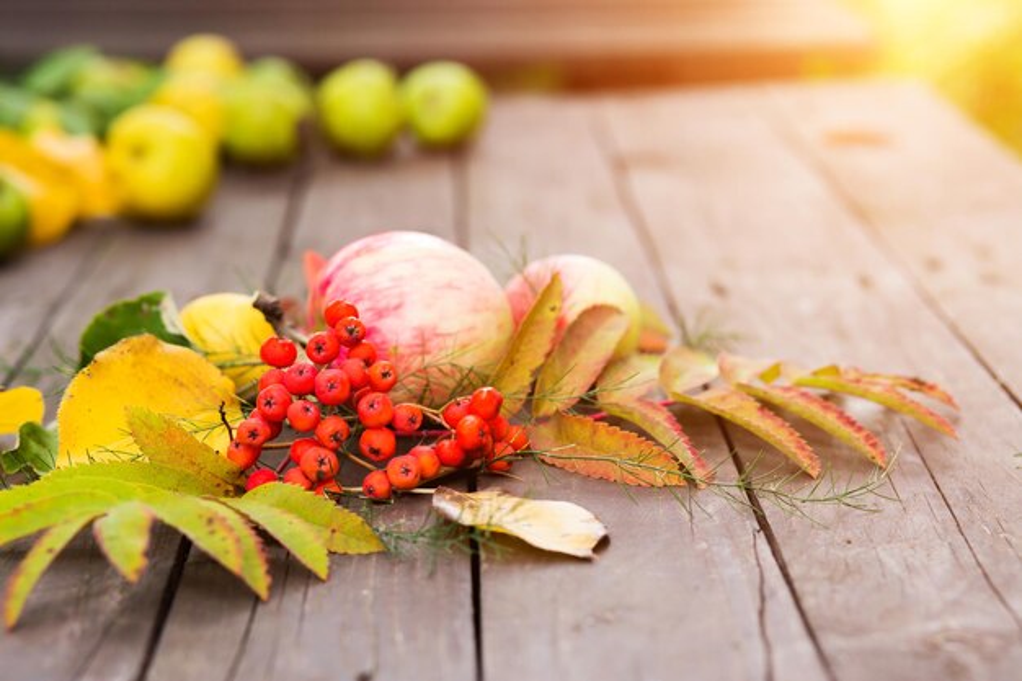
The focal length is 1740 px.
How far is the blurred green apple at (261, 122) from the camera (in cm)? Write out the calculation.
Edges: (259, 83), (259, 164)
True size ≈ 4.8 cm
Size in pixels = 164 − 83 = 81 px
Distance from the camera = focal length × true size / size in pixels = 1740 × 4.8 / 81 = 103.1 cm
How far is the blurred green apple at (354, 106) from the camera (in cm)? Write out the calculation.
Edges: (360, 59), (360, 155)
True size ≈ 5.8 cm
Size in pixels = 155 − 59 = 96 px
Distance from the camera = focal length × true size / size in pixels = 1740 × 5.8 / 96 = 105.1 cm
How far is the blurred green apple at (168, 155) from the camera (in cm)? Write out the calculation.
Edges: (160, 105), (160, 220)
True size ≈ 6.3 cm
Size in pixels = 220 − 105 = 115 px
Distance from the camera = focal length × true size / size in pixels = 1740 × 6.3 / 115 = 95.3 cm
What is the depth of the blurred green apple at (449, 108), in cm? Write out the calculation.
Edges: (402, 103), (487, 103)
True size ≈ 5.3 cm
Size in pixels = 487 − 402 = 85 px
Distance from the camera = focal length × true size / size in pixels = 1740 × 5.3 / 85 = 108.5 cm
